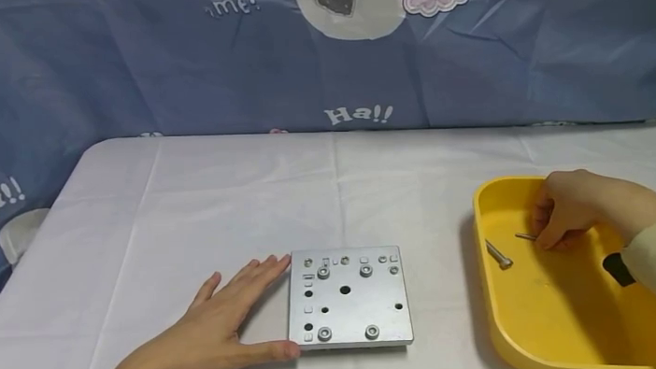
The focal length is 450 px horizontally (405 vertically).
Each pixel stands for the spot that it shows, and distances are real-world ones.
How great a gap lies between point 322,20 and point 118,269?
40.2 centimetres

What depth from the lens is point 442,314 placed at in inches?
18.47

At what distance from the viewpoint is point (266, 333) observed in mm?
439

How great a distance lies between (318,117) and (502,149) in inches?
10.78

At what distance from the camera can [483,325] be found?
446 millimetres

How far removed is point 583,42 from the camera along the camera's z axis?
22.18 inches

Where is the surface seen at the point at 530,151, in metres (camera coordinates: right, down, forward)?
(0.292, -0.052, 0.648)

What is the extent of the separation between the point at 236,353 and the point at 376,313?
0.456 ft

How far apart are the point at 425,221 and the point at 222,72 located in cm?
34.8

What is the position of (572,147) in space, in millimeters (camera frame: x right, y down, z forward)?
(354, -59, 653)

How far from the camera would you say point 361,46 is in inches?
21.69

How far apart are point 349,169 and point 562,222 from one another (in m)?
0.29

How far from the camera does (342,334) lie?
41.6 centimetres

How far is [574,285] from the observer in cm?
47.5

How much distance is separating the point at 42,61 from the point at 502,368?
681mm

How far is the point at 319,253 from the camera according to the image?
1.582 ft

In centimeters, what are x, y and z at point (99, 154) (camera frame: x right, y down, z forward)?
(-34.5, -4.9, 68.1)

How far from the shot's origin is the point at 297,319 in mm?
433
